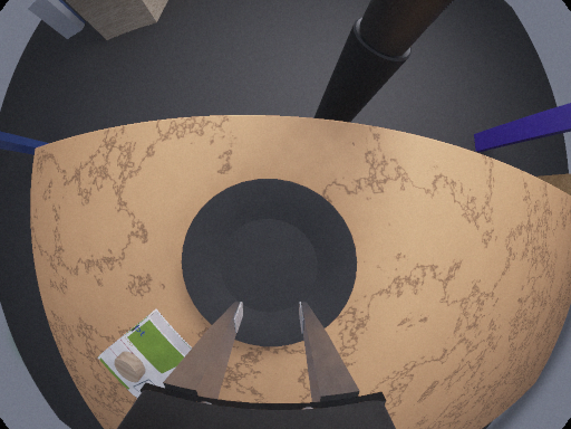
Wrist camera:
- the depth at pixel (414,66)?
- ~105 cm
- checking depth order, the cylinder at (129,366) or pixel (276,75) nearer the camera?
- The cylinder at (129,366)
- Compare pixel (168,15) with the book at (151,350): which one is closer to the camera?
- The book at (151,350)
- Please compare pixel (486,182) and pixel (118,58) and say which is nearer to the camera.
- Pixel (486,182)
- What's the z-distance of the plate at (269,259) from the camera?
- ~23 cm
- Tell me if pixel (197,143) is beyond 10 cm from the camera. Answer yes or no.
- Yes
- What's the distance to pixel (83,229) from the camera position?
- ~22 cm
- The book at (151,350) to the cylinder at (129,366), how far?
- ~5 cm
